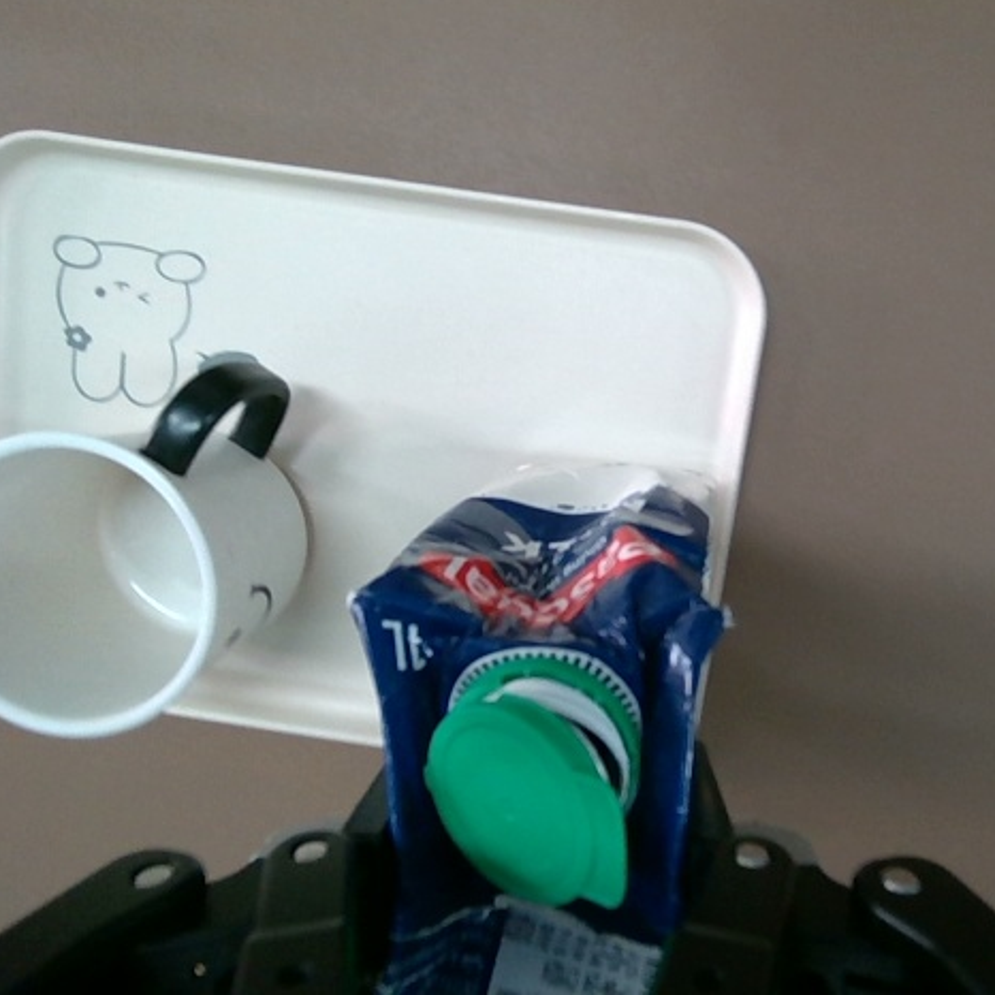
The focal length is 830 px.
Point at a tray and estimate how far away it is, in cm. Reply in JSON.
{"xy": [462, 338], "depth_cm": 32.0}
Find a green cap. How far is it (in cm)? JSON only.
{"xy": [524, 797], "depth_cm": 12.3}
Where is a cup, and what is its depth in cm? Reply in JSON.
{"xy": [97, 566], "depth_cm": 30.7}
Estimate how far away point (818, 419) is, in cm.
32.0
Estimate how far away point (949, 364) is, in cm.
31.6
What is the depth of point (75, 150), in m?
0.32
